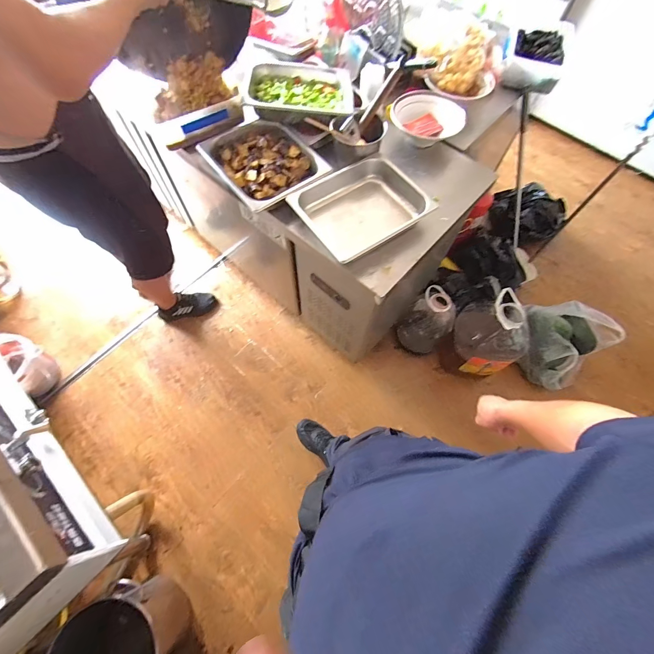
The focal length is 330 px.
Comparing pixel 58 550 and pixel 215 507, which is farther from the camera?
pixel 215 507

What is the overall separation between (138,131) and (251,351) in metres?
1.010

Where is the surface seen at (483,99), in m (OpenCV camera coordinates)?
(0.547, -0.793, 1.155)

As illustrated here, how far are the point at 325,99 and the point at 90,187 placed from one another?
2.438ft

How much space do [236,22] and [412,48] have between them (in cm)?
57.9

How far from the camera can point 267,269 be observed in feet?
5.155

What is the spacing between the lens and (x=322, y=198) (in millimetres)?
945

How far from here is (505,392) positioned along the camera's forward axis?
152.4 cm

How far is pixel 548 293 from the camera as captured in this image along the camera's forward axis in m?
1.694

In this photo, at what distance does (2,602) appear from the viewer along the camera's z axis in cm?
57.6

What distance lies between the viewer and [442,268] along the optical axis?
1664mm

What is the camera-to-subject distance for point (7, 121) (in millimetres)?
676

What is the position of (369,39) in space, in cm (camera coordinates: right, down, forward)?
(13.9, -94.7, 109.1)

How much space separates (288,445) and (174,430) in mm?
502

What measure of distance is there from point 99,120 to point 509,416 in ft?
3.803

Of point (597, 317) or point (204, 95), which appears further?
point (597, 317)

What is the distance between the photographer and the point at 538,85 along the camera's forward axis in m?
1.179

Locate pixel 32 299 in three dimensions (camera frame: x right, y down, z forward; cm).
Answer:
(-152.5, -14.5, 171.5)

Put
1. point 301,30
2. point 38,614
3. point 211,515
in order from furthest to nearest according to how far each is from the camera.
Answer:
1. point 211,515
2. point 301,30
3. point 38,614

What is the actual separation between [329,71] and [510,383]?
1471 mm

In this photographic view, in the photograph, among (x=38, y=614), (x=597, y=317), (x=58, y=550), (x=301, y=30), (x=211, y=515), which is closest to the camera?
(x=58, y=550)

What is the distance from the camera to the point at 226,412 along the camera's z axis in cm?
149.1

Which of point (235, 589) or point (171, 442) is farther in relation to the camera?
point (171, 442)
